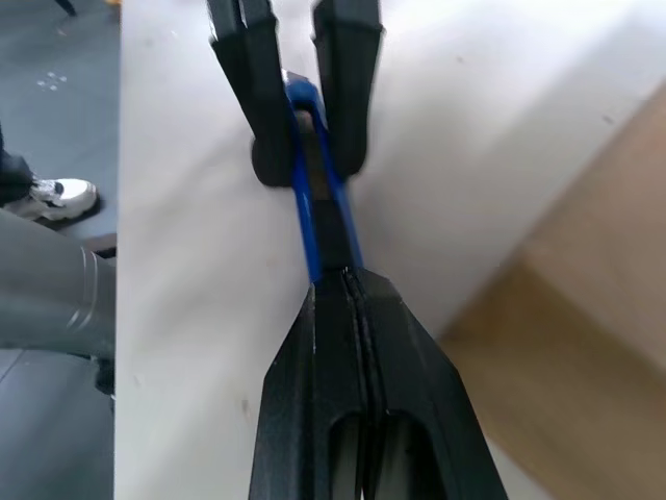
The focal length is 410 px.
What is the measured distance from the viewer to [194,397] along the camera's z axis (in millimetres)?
110

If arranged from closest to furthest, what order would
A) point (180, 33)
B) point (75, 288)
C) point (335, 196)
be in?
point (335, 196), point (180, 33), point (75, 288)

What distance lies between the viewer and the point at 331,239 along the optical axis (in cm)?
11.1

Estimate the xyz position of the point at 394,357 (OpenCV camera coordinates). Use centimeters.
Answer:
(1.1, 1.7, 6.3)

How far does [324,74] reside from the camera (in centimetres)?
12.0

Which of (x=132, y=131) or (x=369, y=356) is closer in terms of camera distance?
(x=369, y=356)

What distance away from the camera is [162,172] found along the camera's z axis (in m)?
0.145

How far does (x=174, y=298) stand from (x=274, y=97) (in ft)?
0.217

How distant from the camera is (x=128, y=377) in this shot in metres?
0.112

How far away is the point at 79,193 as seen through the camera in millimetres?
918

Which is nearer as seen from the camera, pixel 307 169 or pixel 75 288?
pixel 307 169

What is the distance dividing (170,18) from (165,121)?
6.5cm

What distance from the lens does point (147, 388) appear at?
0.111m

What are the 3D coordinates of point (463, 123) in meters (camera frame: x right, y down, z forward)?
(0.053, -0.048, 0.156)

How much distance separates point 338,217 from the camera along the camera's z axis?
117mm

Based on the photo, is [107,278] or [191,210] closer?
[191,210]

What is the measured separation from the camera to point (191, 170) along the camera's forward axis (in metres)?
0.146

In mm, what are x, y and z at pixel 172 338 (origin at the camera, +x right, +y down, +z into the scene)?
(-44, 26, 118)

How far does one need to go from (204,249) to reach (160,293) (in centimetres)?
1.9

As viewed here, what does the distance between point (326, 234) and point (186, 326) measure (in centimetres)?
4.9

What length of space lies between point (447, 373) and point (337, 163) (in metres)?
0.082

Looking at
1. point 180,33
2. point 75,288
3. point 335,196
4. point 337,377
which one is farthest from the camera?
point 75,288

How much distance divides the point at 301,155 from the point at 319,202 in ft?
0.065
